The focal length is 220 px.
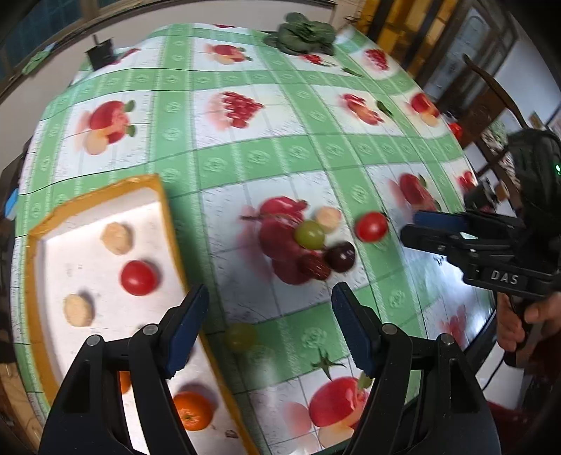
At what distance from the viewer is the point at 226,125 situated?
0.246 m

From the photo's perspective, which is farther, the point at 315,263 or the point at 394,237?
the point at 394,237

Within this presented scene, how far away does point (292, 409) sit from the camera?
0.140 m

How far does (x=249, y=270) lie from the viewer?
0.605 ft

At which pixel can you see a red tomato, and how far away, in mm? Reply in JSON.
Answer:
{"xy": [139, 278], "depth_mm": 144}

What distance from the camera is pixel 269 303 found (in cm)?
17.6

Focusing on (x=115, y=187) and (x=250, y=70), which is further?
(x=250, y=70)

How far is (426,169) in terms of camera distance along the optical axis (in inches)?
10.95

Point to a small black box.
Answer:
(100,54)

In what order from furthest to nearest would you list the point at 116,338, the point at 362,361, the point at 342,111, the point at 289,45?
the point at 289,45 → the point at 342,111 → the point at 116,338 → the point at 362,361

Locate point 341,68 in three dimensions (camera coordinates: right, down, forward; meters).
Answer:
(0.166, -0.371, 0.375)

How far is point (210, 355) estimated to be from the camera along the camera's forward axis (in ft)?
0.381

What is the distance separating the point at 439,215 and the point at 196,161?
0.255m

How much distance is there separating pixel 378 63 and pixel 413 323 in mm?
573

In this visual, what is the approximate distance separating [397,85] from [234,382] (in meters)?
0.614

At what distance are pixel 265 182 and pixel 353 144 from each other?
0.146 meters

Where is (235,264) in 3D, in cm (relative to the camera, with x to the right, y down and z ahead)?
(-3.0, 3.0, 18.5)

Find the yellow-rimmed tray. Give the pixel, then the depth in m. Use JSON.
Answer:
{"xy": [165, 210], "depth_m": 0.153}

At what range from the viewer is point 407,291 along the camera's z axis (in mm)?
196

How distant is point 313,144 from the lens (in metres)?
0.251
